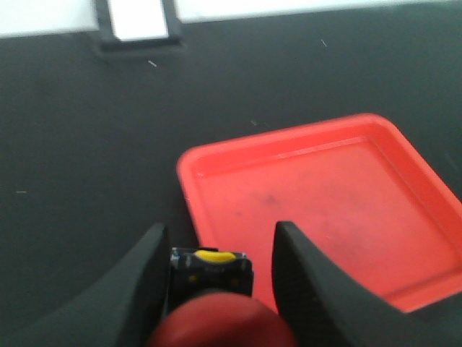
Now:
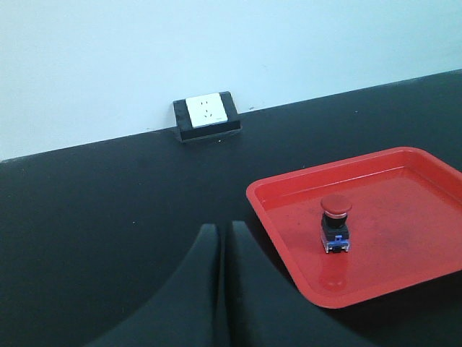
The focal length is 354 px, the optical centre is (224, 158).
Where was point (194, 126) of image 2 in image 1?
[120, 37]
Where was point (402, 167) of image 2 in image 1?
[364, 137]
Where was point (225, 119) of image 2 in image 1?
[163, 33]
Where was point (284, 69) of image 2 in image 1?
out of view
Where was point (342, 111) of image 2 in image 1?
[307, 40]
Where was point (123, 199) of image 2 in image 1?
[11, 148]
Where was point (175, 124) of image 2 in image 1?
[93, 25]
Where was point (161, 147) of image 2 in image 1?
[71, 62]
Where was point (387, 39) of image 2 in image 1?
out of view
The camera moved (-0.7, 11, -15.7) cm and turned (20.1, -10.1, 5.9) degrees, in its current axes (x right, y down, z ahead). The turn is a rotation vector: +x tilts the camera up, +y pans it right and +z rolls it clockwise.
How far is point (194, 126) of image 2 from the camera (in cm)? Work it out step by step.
In image 1: (120, 37)
Lens distortion: small
Without the rotation = (120, 37) rotated by (-20.1, 10.1, -5.9) degrees = (184, 175)
Disparity in y = 175 − 126 = 49 px
Pixels from centre = 175 − 158 = 17 px
Depth = (focal length × move down − pixels from centre × move ahead) ÷ disparity = (354 × 11 − 17 × (-15.7)) ÷ 49 = (3894 − (-266.9)) ÷ 49 = 4160.9 ÷ 49 = 84.9 cm
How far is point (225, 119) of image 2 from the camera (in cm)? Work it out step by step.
In image 1: (163, 33)
Lens distortion: small
Without the rotation = (163, 33) rotated by (-20.1, 10.1, -5.9) degrees = (223, 166)
Disparity in y = 166 − 119 = 47 px
Pixels from centre = 166 − 158 = 8 px
Depth = (focal length × move down − pixels from centre × move ahead) ÷ disparity = (354 × 11 − 8 × (-15.7)) ÷ 47 = (3894 − (-125.6)) ÷ 47 = 4019.6 ÷ 47 = 85.5 cm
